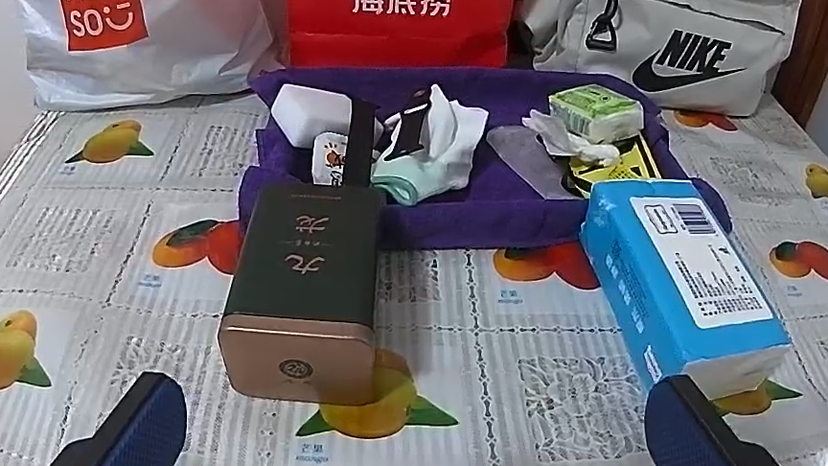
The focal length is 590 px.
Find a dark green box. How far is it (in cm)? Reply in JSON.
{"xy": [307, 289], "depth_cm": 30.2}
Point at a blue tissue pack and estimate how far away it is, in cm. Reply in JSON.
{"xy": [680, 284], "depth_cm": 32.9}
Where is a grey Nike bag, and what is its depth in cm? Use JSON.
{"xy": [666, 25], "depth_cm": 55.7}
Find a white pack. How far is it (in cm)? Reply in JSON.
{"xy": [307, 111], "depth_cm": 44.1}
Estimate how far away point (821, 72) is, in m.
0.711
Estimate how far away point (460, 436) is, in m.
0.309
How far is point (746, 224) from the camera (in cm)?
47.5
